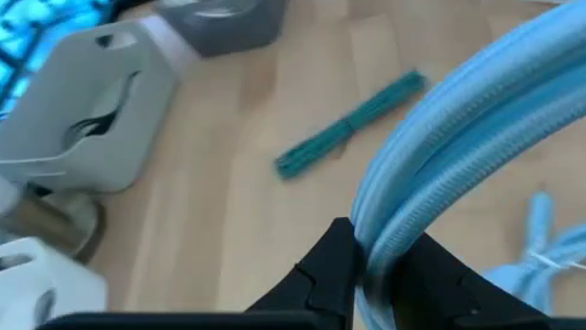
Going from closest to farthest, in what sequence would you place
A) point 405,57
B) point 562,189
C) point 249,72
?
point 562,189
point 405,57
point 249,72

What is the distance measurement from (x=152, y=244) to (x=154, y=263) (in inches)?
0.88

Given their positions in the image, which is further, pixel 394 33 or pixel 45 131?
pixel 45 131

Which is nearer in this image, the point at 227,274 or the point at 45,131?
the point at 227,274

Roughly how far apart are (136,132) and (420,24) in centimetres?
33.6

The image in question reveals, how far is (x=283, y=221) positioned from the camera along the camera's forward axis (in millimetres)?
354

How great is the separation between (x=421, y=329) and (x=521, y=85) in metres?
0.047

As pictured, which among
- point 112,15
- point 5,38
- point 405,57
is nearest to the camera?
point 405,57

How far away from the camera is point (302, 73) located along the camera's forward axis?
45.0cm

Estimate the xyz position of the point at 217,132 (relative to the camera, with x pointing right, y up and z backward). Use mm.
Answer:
(-82, 36, -447)

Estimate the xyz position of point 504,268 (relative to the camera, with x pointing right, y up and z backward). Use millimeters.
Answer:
(138, -68, -244)

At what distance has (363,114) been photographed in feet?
1.216

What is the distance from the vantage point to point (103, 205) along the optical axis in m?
0.451

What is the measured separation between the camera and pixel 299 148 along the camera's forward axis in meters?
0.377

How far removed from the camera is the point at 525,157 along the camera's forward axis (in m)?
0.299

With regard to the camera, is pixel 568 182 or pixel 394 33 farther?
pixel 394 33

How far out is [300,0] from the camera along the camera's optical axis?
0.530 metres

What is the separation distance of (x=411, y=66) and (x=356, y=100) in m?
0.068

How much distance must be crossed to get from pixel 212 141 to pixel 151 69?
0.120 metres

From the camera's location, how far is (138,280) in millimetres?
377

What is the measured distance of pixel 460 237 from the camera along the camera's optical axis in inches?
11.28

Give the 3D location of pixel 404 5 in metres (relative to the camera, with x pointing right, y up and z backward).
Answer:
(0.130, 0.186, -0.448)
